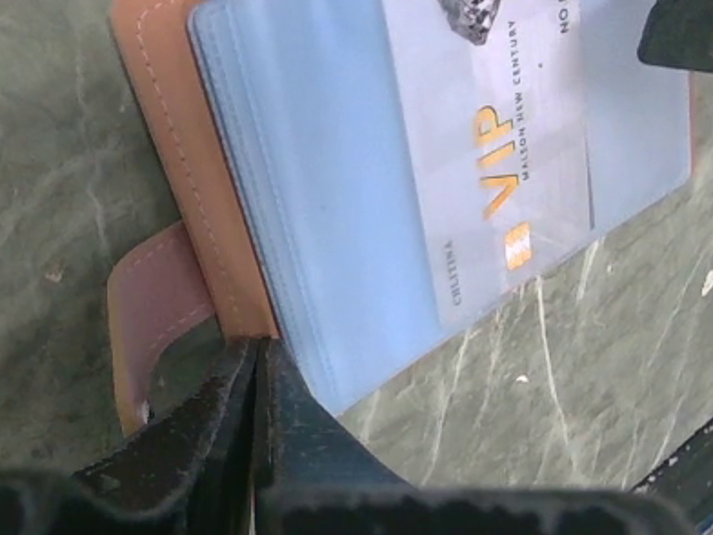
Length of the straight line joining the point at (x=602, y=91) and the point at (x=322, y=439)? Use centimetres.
~13.2 centimetres
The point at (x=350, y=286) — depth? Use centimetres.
It's roughly 15.4 centimetres from the lens.
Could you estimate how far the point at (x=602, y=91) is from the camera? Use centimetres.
About 18.5 centimetres from the camera.
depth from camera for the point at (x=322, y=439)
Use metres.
I'd estimate 0.091 metres.
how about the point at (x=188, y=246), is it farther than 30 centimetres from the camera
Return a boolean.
false
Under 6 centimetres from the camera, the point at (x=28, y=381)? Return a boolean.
false
